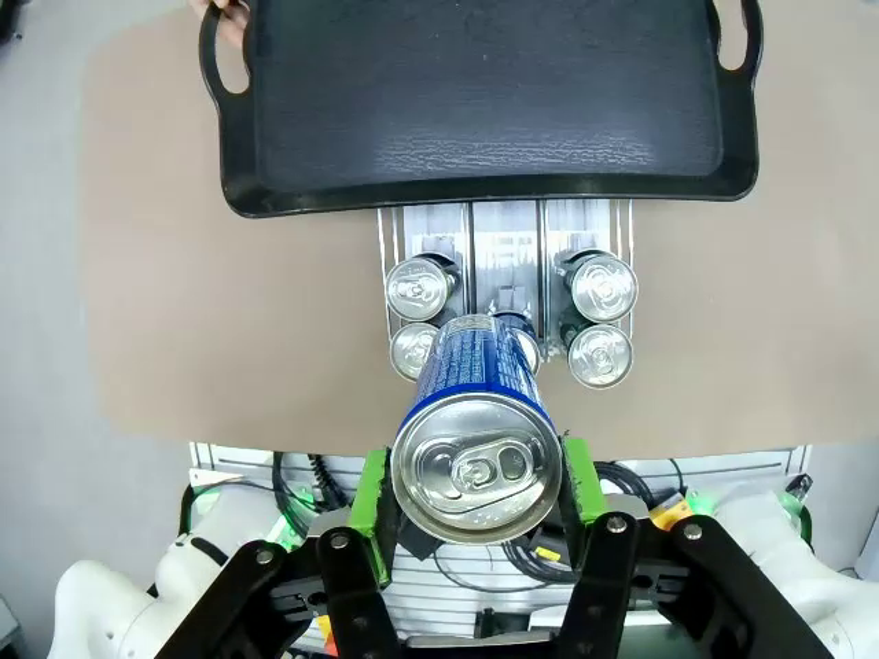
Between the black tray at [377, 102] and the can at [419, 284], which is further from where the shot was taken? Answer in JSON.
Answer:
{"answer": "can"}
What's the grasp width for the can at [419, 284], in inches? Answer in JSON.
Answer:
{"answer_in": 2.2}
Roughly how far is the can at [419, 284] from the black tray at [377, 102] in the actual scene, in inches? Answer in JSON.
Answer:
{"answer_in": 5.8}
